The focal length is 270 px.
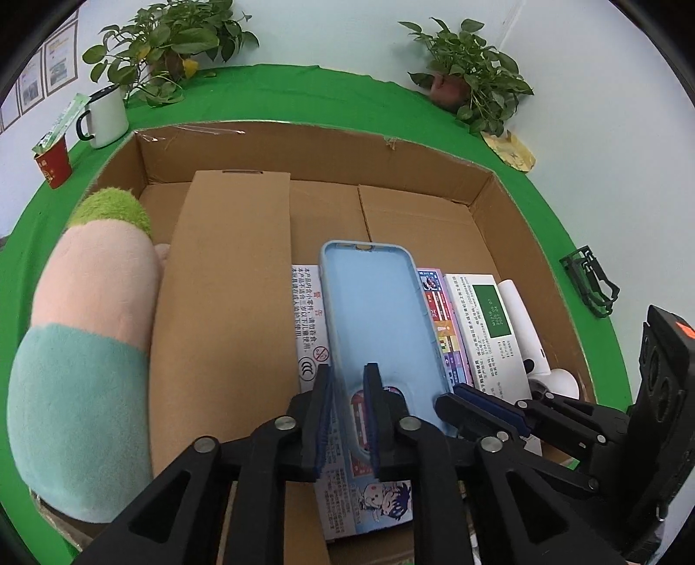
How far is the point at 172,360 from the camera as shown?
0.105 metres

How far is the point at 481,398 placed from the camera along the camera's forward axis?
14.5cm

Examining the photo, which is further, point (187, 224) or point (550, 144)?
point (550, 144)

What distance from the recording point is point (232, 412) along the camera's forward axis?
0.105m

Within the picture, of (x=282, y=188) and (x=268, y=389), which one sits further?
(x=282, y=188)

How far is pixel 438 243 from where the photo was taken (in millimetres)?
285

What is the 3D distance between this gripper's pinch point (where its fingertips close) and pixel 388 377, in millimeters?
39

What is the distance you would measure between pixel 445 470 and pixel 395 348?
0.374 ft

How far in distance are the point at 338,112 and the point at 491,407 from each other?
54.9 centimetres

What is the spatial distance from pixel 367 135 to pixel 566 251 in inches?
20.00

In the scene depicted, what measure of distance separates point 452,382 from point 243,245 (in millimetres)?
162

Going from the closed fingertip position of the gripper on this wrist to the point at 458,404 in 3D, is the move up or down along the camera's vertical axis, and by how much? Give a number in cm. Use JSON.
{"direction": "down", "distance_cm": 2.7}

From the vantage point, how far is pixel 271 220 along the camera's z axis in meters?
0.161

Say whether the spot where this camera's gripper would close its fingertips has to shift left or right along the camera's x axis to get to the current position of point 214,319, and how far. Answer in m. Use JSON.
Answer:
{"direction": "left", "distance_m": 0.065}

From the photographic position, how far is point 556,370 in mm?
190

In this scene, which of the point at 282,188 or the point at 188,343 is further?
the point at 282,188

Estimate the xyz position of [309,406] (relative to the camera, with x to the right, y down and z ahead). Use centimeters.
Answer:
(-1.3, 3.7, 8.7)

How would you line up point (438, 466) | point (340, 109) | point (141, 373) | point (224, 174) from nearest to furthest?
point (438, 466)
point (141, 373)
point (224, 174)
point (340, 109)

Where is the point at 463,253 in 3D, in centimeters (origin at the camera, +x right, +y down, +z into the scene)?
(13.8, -5.4, 29.0)

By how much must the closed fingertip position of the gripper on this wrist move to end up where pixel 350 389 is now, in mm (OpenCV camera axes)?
(3, 17, 17)

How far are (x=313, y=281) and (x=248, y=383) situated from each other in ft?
0.280

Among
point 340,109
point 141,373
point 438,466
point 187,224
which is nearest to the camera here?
point 438,466

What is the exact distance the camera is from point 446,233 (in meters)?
0.298

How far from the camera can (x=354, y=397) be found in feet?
0.479

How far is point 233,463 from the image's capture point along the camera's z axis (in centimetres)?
6.2

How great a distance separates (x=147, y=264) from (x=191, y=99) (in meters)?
0.549

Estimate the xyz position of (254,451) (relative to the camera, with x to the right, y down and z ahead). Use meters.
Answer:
(-0.025, 0.042, 0.062)
